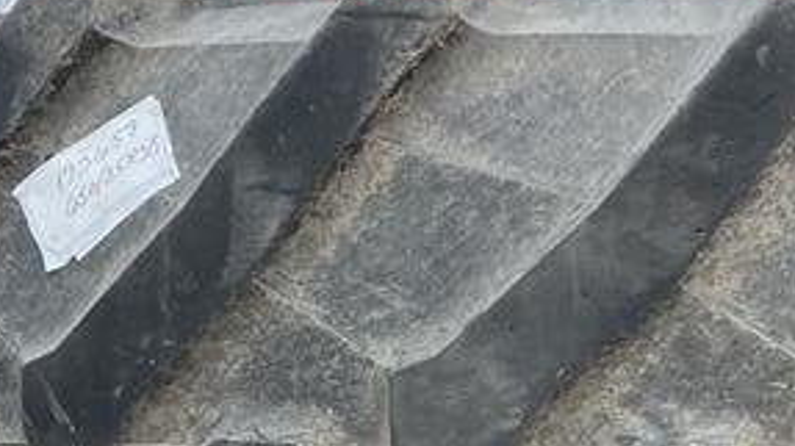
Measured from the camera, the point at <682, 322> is 106.4 inches away.
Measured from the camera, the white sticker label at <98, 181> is 113.1 inches away.
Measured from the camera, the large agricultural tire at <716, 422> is 106.6 inches away.
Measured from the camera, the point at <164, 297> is 110.0 inches away.
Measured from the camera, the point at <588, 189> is 106.4 inches away.
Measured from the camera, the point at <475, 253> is 107.3 inches away.
